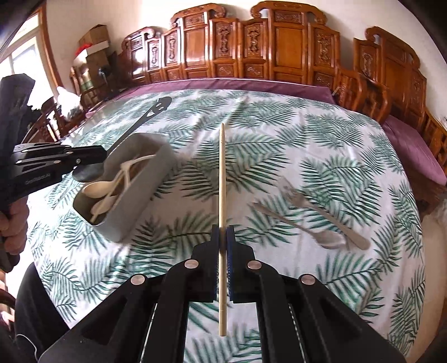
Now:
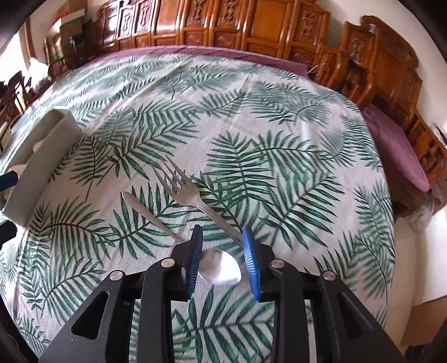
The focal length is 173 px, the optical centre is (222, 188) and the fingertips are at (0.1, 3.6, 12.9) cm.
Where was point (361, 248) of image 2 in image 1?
[398, 224]
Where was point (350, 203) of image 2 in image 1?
[387, 197]
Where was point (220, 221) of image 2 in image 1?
[325, 214]
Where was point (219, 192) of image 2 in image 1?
[317, 198]
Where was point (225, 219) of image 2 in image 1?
[327, 213]
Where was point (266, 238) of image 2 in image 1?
[348, 222]
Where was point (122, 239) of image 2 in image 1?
[261, 235]
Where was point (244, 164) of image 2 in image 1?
[324, 179]
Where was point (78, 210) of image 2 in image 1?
[207, 221]
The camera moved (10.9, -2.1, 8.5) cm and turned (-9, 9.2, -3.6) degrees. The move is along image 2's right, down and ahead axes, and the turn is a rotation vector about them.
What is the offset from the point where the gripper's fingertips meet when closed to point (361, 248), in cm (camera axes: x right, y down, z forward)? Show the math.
Same point in image 1: (398, 224)
Lens distortion: too large to triangulate
Depth ≈ 14.7 cm
Right of the camera ≈ 16.6 cm
Down from the camera ≈ 7.1 cm
Offset = (right, down, depth) − fingertips = (16.6, 7.1, 14.7) − (0.1, 3.6, 12.9) = (16.5, 3.5, 1.8) cm
Is that point where the fingertips would close? no
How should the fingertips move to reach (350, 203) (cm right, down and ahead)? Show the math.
Same point in image 1: (387, 197)
Lens distortion: too large to triangulate
Depth ≈ 17.7 cm
Right of the camera ≈ 16.5 cm
Down from the camera ≈ 1.9 cm
Offset = (right, down, depth) − fingertips = (16.5, 1.9, 17.7) − (0.1, 3.6, 12.9) = (16.4, -1.7, 4.8) cm
Is that point where the fingertips would close? no
